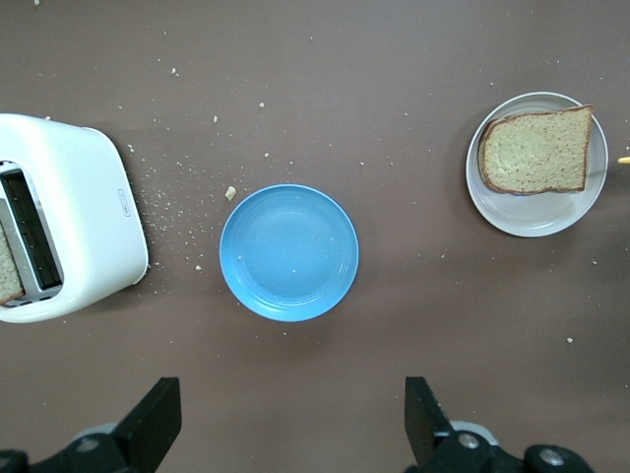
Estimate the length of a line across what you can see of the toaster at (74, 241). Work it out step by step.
Physical span ≈ 22.4 cm
Edge pixels: (74, 126), (74, 310)
Apparent span = 310 - 126 = 184 px
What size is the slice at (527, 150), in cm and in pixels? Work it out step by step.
Physical span ≈ 14.1 cm
Edge pixels: (480, 154), (587, 147)
Apparent span = √((587 - 480)² + (154 - 147)²) = 107 px
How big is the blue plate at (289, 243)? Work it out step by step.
Physical span ≈ 19.7 cm
Edge pixels: (240, 203), (338, 302)
Apparent span = √((338 - 240)² + (302 - 203)²) = 139 px
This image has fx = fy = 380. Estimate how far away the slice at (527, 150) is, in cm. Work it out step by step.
Depth = focal length × physical span / apparent span = 380 × 14.1 / 107 = 50.1 cm
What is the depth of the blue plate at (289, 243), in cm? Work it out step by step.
Depth = focal length × physical span / apparent span = 380 × 19.7 / 139 = 53.9 cm
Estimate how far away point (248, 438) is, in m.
0.610
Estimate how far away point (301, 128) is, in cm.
54.1
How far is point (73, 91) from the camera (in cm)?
53.3
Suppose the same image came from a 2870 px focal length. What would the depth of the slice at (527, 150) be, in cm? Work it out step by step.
Depth = focal length × physical span / apparent span = 2870 × 14.1 / 107 = 378.2 cm
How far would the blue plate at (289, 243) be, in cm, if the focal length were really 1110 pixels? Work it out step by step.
Depth = focal length × physical span / apparent span = 1110 × 19.7 / 139 = 157.3 cm
